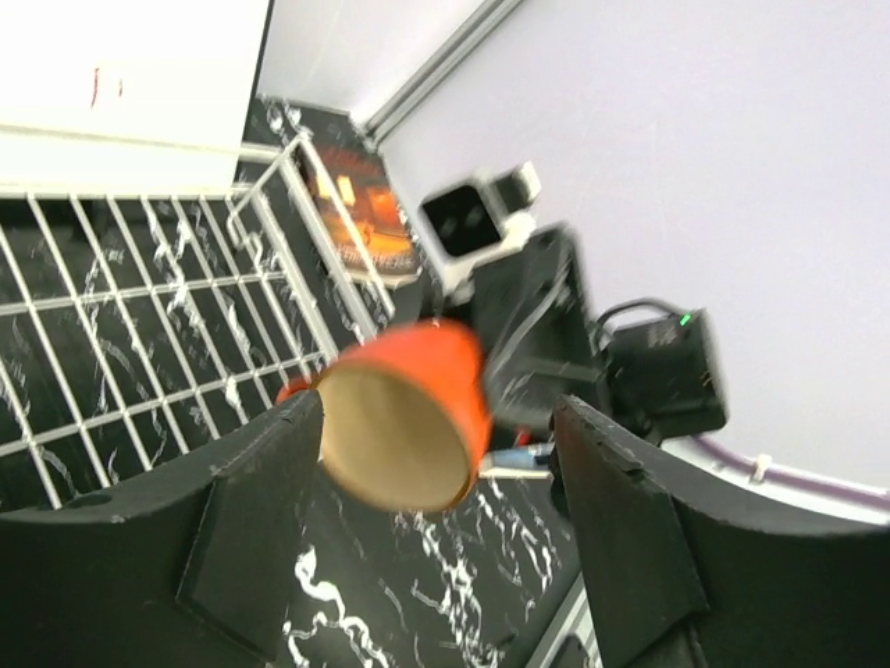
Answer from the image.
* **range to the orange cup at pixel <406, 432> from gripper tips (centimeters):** 3.9
